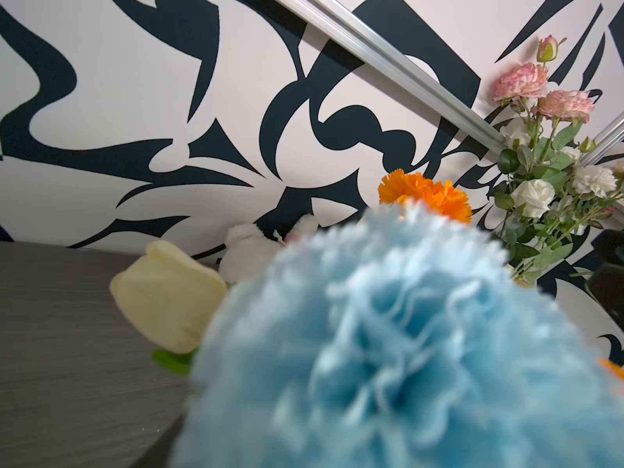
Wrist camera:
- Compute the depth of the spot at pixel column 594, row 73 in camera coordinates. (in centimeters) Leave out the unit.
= 48.7
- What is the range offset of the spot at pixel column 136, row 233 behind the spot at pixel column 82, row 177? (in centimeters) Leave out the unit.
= 7.9
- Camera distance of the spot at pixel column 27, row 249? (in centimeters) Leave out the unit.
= 35.3
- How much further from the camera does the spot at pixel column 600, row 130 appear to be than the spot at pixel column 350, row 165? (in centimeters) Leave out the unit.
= 14.8
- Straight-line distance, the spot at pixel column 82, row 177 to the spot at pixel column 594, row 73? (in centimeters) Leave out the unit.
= 89.2
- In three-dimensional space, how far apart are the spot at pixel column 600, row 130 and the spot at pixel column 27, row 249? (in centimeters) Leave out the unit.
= 114.4
